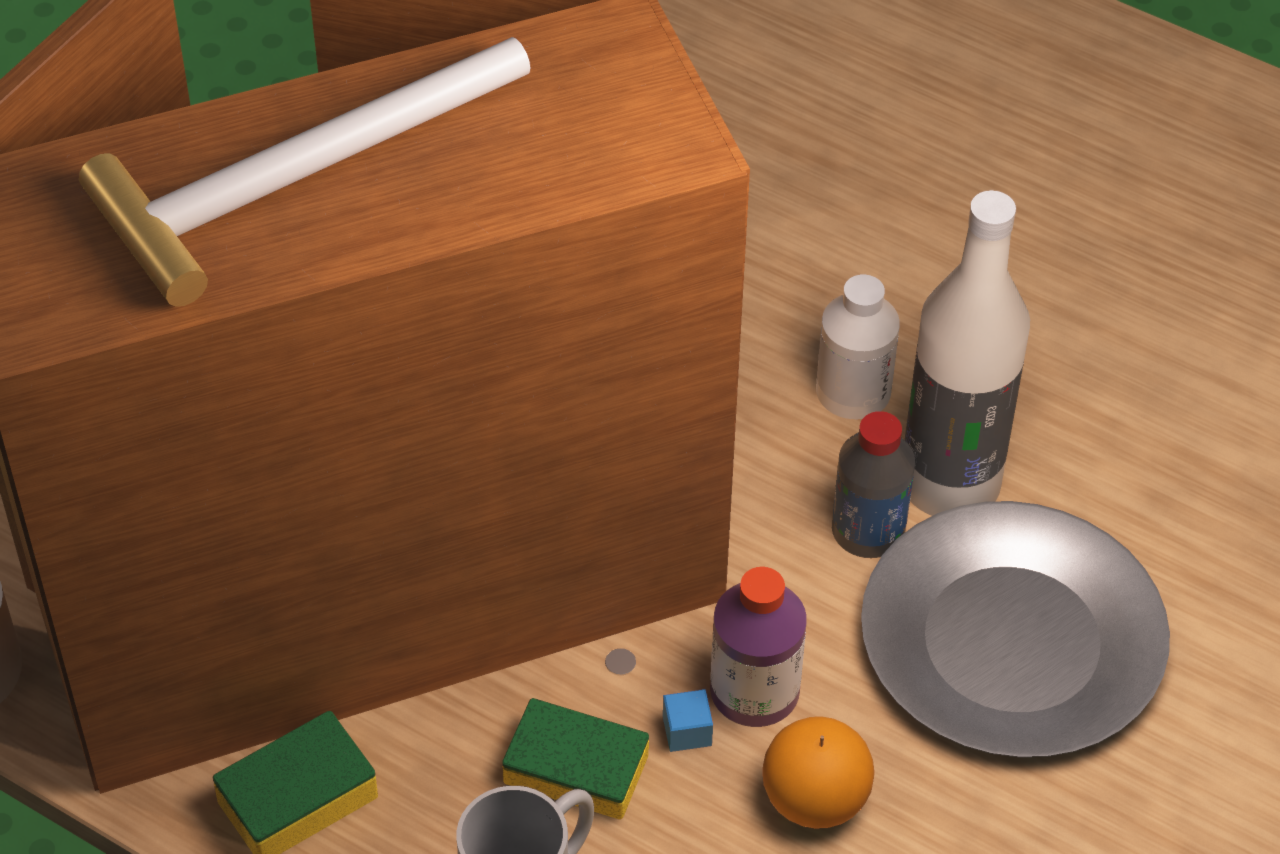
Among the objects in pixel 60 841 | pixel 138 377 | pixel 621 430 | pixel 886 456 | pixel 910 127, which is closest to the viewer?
pixel 138 377

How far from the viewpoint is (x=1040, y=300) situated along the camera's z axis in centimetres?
224.3

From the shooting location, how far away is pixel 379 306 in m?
1.678

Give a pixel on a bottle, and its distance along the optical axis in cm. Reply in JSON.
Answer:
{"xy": [757, 649], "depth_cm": 192.6}

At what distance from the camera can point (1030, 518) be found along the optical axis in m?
2.090

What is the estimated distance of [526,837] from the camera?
1881 millimetres

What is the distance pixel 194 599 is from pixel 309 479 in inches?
4.84

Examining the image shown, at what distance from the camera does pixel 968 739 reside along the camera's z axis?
1970 mm

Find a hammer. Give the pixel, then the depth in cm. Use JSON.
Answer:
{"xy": [278, 167], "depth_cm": 168.0}

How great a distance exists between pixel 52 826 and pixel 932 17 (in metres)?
1.296

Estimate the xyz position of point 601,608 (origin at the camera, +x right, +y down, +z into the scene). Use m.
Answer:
(-0.027, 0.128, 2.013)

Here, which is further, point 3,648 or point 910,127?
point 910,127

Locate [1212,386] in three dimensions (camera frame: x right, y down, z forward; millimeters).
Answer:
(441, -31, 2191)

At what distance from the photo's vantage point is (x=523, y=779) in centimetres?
195.2

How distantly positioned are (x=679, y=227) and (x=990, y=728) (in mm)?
475

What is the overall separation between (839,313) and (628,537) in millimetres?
268

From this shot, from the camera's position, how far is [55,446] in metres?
1.668

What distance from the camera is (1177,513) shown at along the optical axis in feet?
6.941

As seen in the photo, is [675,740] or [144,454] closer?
[144,454]
